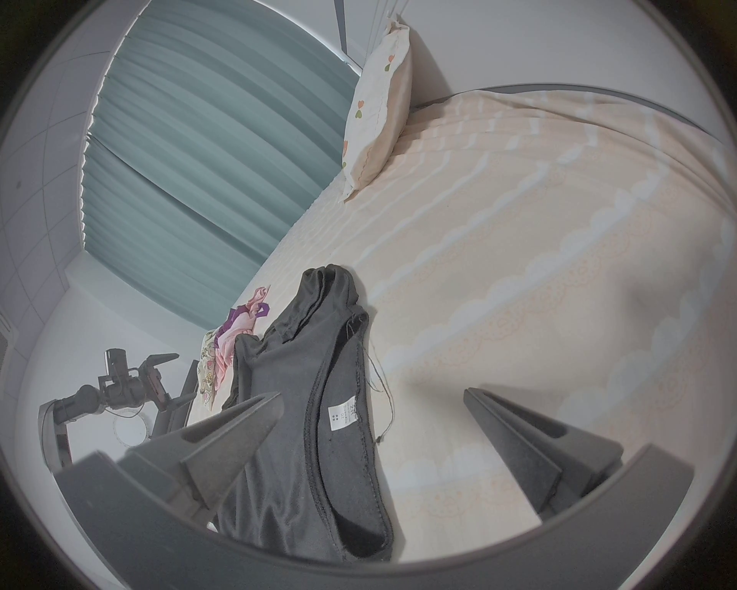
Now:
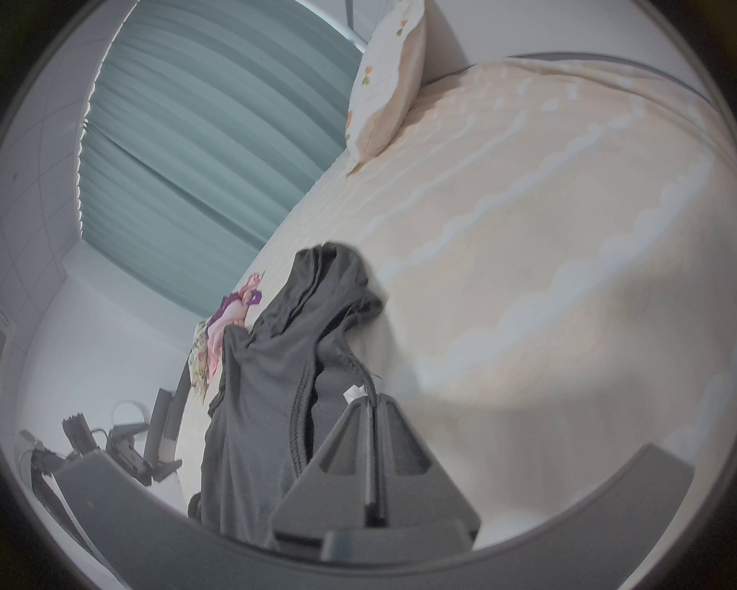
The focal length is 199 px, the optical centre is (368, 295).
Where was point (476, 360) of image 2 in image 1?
[430, 348]
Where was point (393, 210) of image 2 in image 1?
[382, 240]
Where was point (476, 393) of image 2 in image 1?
[429, 369]
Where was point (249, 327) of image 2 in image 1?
[259, 336]
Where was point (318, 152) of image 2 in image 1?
[316, 170]
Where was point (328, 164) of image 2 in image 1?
[325, 182]
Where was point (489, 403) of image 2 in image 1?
[436, 374]
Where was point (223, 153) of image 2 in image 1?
[225, 171]
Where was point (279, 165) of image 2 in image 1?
[279, 182]
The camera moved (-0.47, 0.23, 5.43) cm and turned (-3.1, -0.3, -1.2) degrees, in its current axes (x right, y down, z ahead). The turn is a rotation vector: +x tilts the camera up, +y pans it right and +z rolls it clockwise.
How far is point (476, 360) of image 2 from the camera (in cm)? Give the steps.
Same point in image 1: (430, 348)
Lens distortion: too large to triangulate
Estimated depth ≈ 7.7 cm
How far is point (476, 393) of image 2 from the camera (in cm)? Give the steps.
Same point in image 1: (429, 369)
Lens distortion: too large to triangulate
Estimated depth ≈ 7.0 cm
